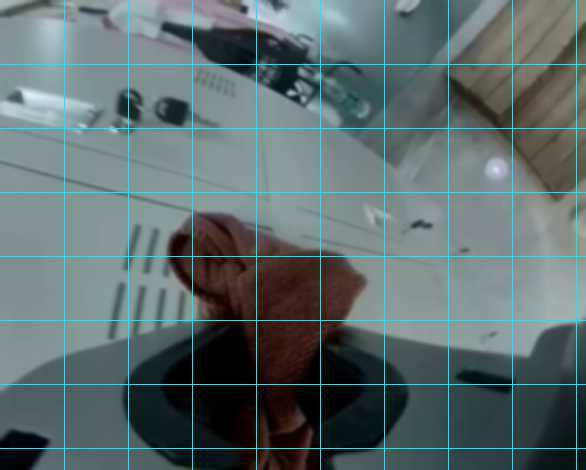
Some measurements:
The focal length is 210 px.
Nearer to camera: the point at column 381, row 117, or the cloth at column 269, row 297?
The cloth at column 269, row 297
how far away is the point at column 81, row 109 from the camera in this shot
10 cm
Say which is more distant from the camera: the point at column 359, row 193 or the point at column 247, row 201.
The point at column 359, row 193
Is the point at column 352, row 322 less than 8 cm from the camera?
No
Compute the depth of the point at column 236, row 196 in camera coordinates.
16 cm
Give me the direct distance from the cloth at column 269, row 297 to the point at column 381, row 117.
107 cm
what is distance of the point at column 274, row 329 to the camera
9 cm
